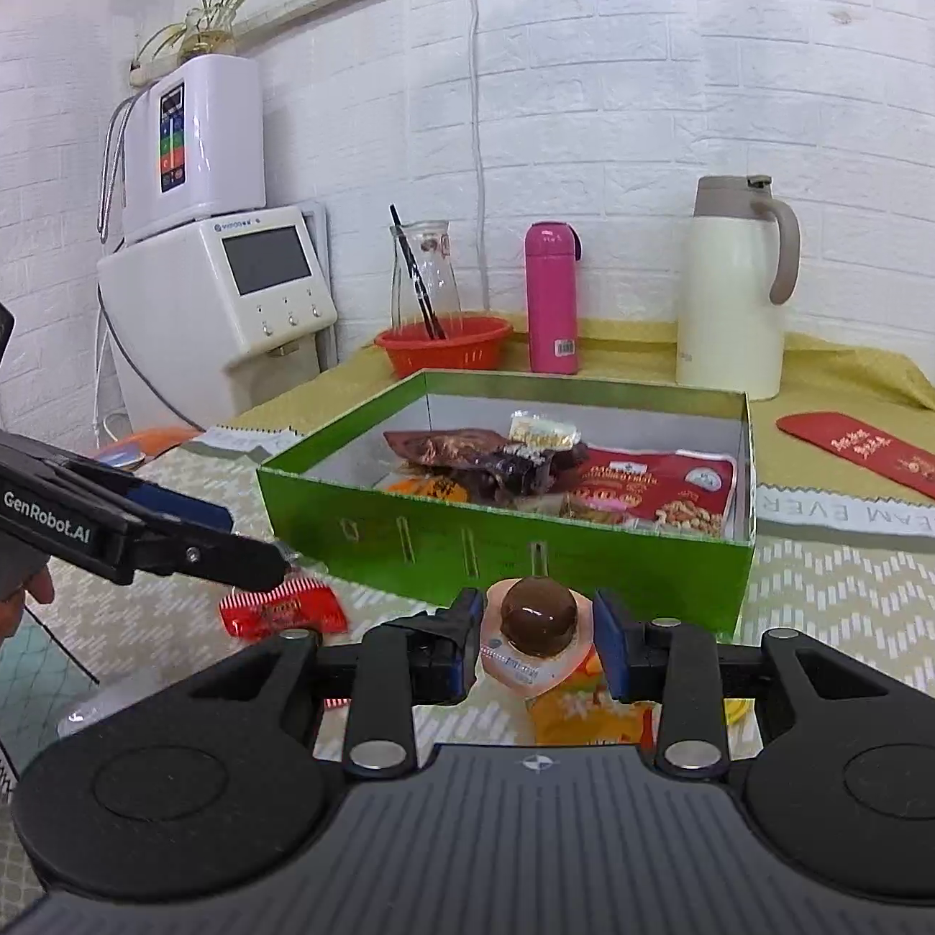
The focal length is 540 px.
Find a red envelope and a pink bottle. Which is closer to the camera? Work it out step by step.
Red envelope: pixel (883, 457), depth ≈ 42.2 cm
Pink bottle: pixel (552, 295), depth ≈ 64.1 cm
Comparison: 42.2 < 64.1
Answer: red envelope
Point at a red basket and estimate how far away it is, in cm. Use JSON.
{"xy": [442, 344], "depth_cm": 61.1}
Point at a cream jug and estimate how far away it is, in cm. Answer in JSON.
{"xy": [736, 288], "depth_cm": 53.1}
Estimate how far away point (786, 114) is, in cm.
51.5
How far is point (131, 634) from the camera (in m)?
0.246
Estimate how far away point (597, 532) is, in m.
0.224
